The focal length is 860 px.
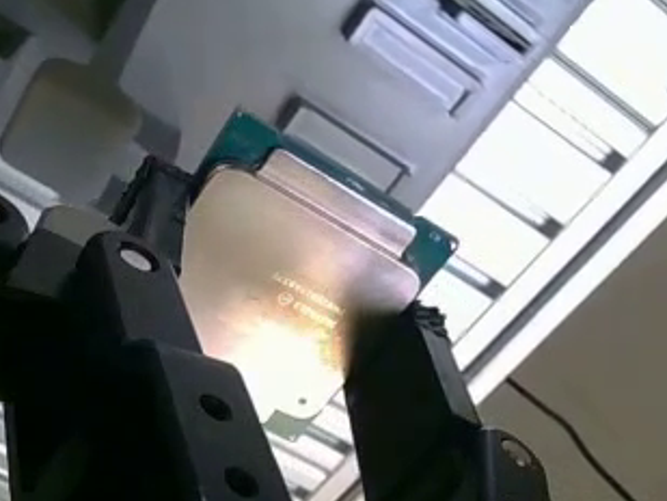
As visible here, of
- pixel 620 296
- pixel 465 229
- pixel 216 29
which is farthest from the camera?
pixel 620 296

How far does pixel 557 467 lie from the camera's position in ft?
5.135

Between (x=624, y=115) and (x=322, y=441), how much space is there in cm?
22.1

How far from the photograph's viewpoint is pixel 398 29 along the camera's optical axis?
0.343 meters

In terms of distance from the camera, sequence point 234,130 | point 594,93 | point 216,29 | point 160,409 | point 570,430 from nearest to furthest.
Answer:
point 160,409
point 234,130
point 216,29
point 594,93
point 570,430

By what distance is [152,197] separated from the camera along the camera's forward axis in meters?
0.132

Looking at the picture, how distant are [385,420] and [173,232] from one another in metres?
0.046

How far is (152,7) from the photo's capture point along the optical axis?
31.5 centimetres

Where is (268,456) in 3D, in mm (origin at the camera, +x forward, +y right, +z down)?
(82, -6, 20)

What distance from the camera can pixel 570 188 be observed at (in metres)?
0.400

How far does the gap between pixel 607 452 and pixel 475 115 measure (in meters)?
1.328

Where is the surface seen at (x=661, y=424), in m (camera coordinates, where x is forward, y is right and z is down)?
(1.531, 0.572, 0.306)

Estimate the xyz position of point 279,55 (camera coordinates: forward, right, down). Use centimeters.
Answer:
(34.9, -2.3, -7.9)

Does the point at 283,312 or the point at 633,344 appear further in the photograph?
the point at 633,344

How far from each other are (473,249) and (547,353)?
1089 mm

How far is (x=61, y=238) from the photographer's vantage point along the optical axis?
0.110 m

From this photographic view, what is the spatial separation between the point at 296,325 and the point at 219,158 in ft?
0.100

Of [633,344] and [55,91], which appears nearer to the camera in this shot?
[55,91]

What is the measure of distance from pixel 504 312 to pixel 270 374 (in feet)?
0.973

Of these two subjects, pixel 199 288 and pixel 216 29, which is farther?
pixel 216 29

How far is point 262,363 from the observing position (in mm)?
144

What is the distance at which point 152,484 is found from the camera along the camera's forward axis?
7.6 cm

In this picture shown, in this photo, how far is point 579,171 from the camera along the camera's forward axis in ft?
1.300
